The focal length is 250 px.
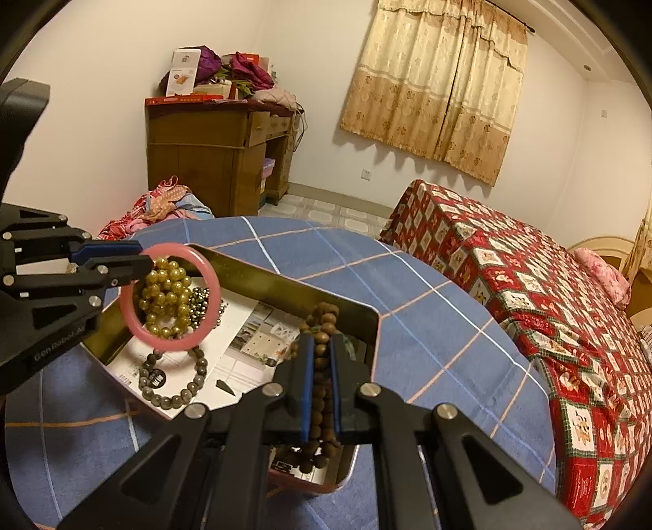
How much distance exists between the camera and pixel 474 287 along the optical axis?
20.97 inches

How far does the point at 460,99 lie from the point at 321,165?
143.3 centimetres

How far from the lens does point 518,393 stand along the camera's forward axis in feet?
0.629

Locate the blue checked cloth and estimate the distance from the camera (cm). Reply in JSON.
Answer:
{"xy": [427, 326], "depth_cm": 27.1}

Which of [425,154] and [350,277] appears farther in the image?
[425,154]

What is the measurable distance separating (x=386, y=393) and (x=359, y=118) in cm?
217.6

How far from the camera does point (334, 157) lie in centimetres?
204.7

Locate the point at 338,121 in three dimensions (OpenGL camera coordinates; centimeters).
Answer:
(17.7, 133.9, -183.7)

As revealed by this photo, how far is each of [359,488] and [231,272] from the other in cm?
21.8

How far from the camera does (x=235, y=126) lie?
0.905 meters

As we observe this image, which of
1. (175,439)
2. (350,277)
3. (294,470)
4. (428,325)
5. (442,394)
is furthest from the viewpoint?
(350,277)

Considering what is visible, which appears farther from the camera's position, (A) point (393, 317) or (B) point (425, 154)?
(B) point (425, 154)

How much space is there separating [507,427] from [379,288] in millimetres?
232

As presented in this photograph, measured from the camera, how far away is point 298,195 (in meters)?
2.271

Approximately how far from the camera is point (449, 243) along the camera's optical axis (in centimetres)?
74.0

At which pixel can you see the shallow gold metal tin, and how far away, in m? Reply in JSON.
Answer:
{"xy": [285, 285], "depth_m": 0.224}

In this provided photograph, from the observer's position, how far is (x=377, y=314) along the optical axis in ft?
0.672

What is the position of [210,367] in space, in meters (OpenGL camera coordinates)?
(-0.087, -0.073, -0.179)

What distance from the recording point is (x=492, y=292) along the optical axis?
0.450 meters

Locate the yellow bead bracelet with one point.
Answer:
(165,300)
